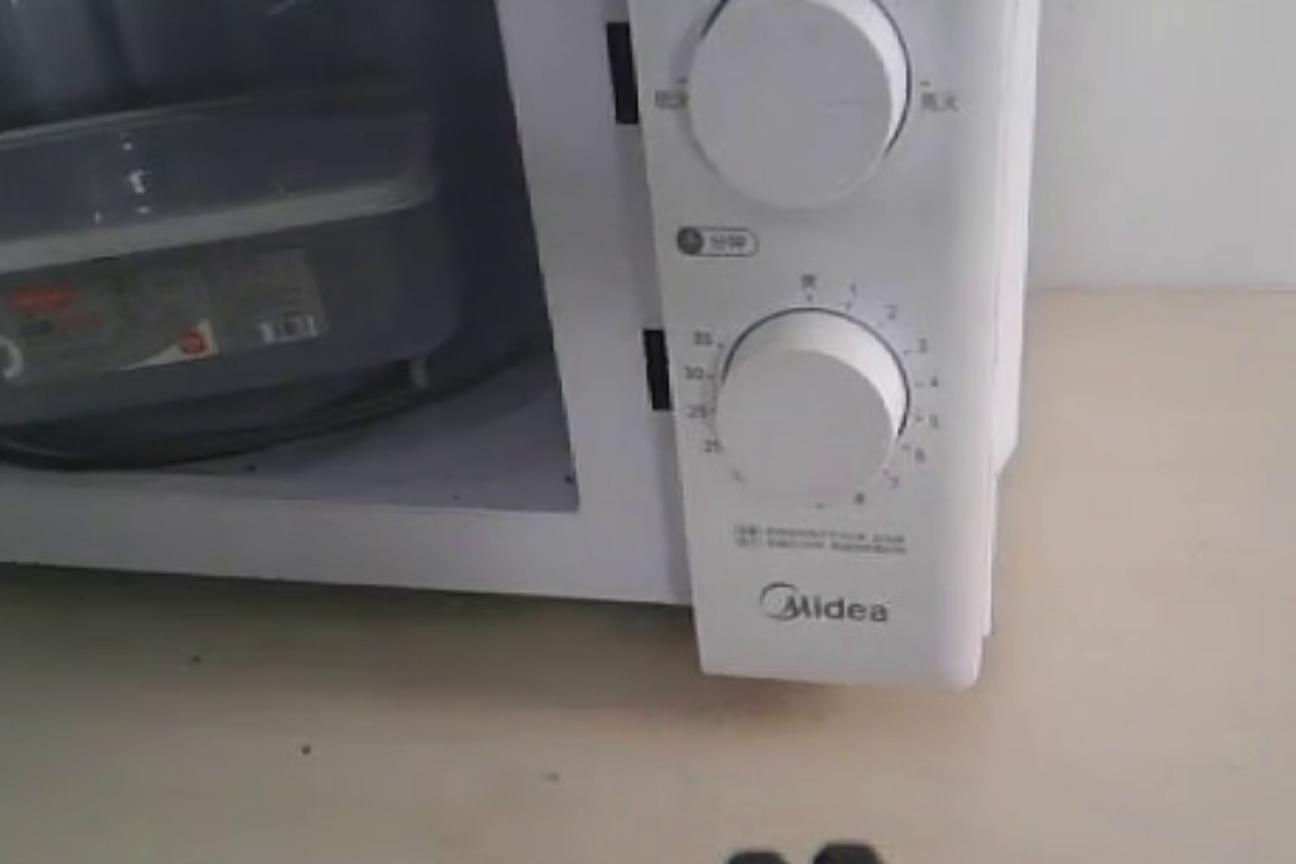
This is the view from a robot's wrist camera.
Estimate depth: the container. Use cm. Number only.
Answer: 43.1
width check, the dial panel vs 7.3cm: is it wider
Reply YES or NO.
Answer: NO
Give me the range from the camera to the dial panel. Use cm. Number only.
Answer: 32.4
